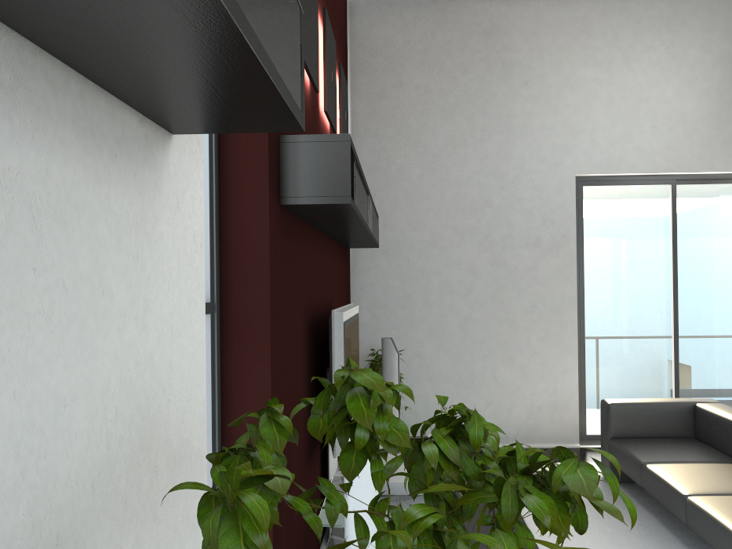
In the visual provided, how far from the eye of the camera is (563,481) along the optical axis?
93 centimetres

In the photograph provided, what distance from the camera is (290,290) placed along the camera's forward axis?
10.7 ft

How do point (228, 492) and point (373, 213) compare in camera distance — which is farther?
point (373, 213)

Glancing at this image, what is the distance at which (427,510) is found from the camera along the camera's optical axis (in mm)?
790

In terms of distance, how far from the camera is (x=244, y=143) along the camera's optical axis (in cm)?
276

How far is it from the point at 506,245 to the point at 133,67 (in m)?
6.06

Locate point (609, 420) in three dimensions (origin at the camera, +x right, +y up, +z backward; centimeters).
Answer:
(195, -117, -555)

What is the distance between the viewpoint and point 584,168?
6881mm

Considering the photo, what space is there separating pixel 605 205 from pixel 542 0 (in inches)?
84.2

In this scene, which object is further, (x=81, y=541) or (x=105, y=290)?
(x=105, y=290)

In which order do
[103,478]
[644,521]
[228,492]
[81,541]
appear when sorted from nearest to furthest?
[228,492], [81,541], [103,478], [644,521]

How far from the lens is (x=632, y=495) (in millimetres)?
5244

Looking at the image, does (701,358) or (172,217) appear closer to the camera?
(172,217)

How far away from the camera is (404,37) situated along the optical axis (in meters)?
6.99

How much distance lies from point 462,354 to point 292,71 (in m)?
5.73

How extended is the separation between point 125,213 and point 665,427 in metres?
5.23

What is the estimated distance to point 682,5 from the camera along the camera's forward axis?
22.5 feet

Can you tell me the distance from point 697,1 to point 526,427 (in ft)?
14.9

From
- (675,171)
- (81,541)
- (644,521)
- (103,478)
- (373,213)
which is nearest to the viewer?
(81,541)

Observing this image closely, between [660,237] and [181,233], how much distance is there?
20.6ft

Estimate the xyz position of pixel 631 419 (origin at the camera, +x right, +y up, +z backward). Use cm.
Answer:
(212, -116, -552)

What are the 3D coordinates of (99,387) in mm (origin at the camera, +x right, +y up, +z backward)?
(-457, -193, -1196)

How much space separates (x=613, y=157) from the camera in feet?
22.5
